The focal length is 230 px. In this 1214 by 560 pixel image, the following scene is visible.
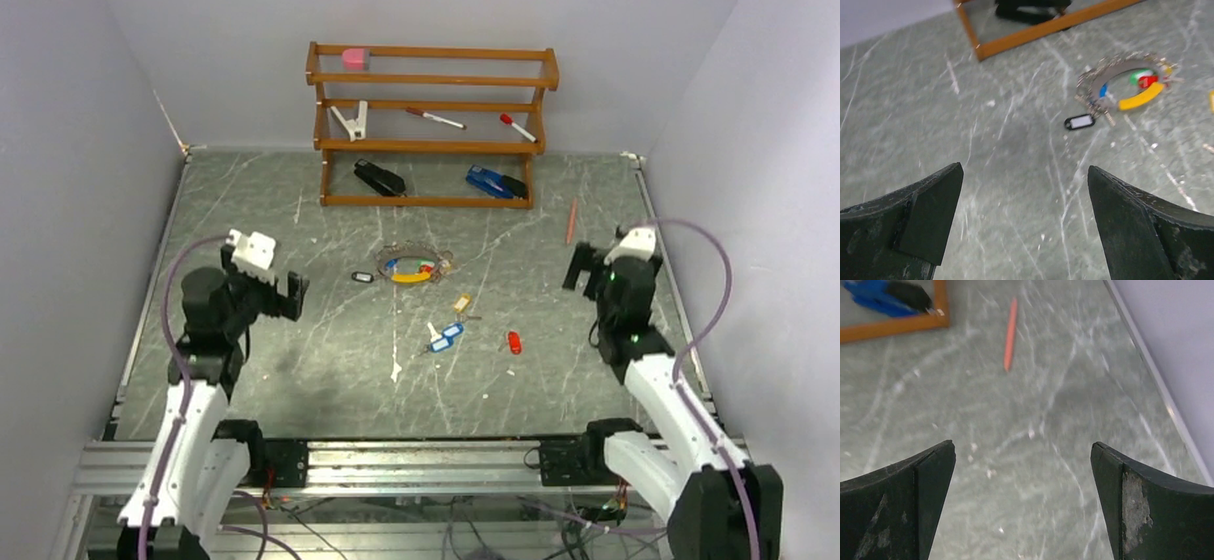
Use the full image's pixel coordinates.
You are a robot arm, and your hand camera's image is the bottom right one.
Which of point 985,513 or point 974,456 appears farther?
point 974,456

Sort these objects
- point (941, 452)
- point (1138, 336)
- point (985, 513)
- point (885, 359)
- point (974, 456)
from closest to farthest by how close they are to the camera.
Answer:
point (941, 452), point (985, 513), point (974, 456), point (885, 359), point (1138, 336)

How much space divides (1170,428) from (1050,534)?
0.709 ft

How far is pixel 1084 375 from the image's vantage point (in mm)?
345

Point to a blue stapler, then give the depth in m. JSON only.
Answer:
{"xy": [886, 296], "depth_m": 0.335}

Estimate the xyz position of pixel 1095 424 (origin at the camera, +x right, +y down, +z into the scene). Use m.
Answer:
(0.089, 0.008, 0.317)

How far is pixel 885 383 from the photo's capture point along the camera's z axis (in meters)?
0.34

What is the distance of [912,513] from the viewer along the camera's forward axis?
0.313ft

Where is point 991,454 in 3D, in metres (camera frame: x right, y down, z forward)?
(-0.052, 0.047, 0.299)

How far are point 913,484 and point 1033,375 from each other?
0.880 feet

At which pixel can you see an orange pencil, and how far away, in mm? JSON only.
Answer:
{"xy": [1010, 335], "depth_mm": 363}

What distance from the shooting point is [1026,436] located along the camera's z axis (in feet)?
1.01

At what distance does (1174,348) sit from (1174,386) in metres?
0.06

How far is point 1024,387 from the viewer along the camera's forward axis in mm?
336

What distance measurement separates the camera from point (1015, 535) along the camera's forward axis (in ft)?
0.87

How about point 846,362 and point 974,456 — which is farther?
point 846,362

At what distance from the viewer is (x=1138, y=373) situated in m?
0.35

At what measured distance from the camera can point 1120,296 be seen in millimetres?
453

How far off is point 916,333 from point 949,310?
67 millimetres
